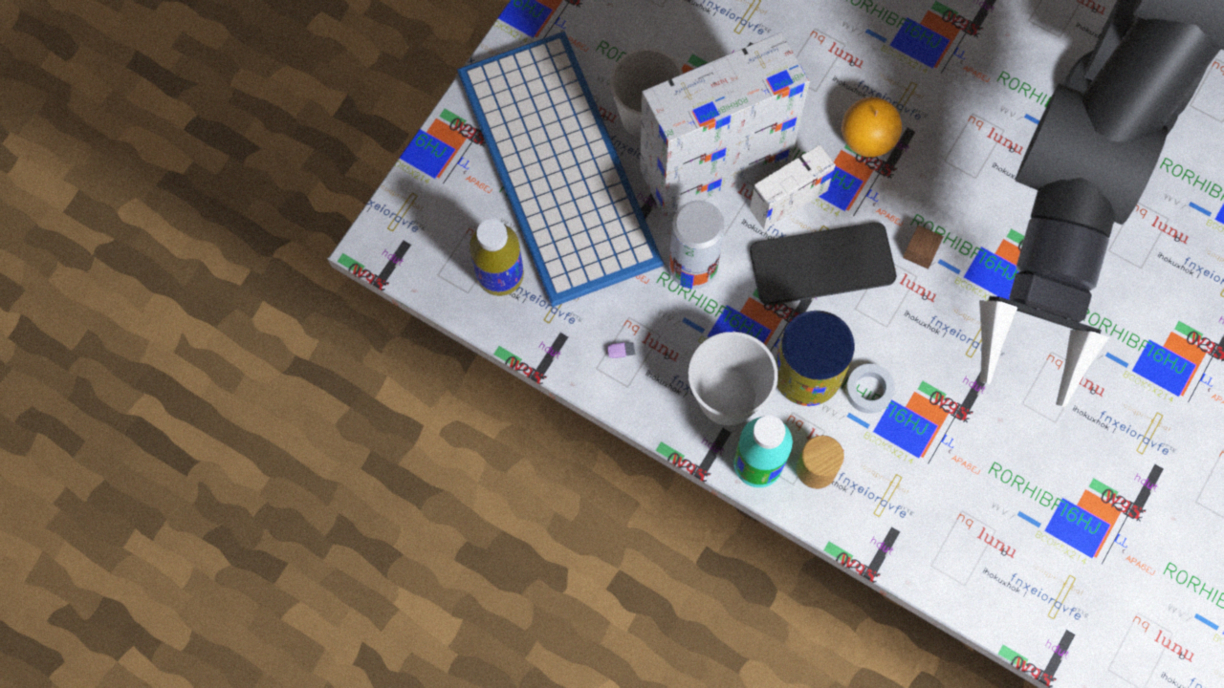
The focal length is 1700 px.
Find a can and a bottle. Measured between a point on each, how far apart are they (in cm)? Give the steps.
Can: at (696, 244), depth ≈ 172.1 cm
Bottle: at (496, 258), depth ≈ 175.4 cm
Offset in the image plane ≈ 20.5 cm
Depth offset = 175.4 - 172.1 = 3.3 cm
Straight-line distance = sqrt(offset in the image plane^2 + depth offset^2) = sqrt(20.5^2 + 3.3^2) = 20.8 cm
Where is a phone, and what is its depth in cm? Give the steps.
Pixel: (822, 263)
Edges: (755, 274), (891, 252)
Size in pixels = sqrt((891 - 755)^2 + (274 - 252)^2) = 138 px
Real size ≈ 15.1 cm
Distance from the camera = focal length * real size / size in pixels = 1700 * 15.1 / 138 = 186.0 cm
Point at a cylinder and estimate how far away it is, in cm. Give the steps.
Pixel: (819, 462)
Edges: (808, 485), (832, 437)
Size in pixels = sqrt((832 - 808)^2 + (485 - 437)^2) = 54 px
Real size ≈ 5.8 cm
Distance from the camera = focal length * real size / size in pixels = 1700 * 5.8 / 54 = 182.6 cm
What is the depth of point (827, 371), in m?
1.705
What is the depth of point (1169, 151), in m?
1.893
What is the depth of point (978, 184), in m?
1.882
